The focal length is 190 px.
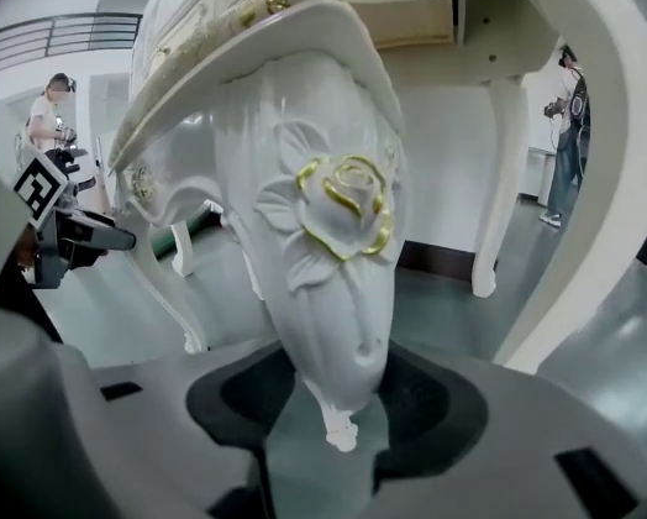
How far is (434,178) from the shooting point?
0.402 metres

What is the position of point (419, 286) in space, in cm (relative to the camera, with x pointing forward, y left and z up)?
(48.9, -27.1, -7.8)

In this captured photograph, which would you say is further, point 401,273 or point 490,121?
point 401,273

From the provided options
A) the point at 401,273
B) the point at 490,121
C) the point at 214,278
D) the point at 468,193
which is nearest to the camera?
the point at 490,121

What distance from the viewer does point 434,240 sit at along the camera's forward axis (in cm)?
48.8

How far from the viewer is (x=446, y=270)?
50.1 centimetres

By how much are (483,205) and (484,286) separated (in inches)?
8.47

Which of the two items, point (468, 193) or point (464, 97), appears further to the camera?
point (468, 193)

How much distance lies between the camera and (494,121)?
249mm

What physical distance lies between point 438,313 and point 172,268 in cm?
102.8

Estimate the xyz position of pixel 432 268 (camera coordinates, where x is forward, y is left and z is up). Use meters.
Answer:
(0.523, -0.339, -0.032)

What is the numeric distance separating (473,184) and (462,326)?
0.349m

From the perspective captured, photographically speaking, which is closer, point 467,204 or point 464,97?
point 464,97

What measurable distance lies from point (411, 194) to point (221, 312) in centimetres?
64.5

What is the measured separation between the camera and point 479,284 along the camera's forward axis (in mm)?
404

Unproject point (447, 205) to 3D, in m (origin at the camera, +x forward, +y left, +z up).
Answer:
(0.418, -0.325, 0.140)

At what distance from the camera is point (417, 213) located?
0.474 metres

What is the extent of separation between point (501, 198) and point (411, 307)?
329 mm

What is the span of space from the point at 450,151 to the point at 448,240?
243mm

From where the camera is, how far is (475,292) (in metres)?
0.419

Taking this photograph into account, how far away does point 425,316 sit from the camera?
406 millimetres

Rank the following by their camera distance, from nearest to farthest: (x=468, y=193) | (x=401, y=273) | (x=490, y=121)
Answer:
(x=490, y=121) < (x=468, y=193) < (x=401, y=273)

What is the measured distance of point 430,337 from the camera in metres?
0.361
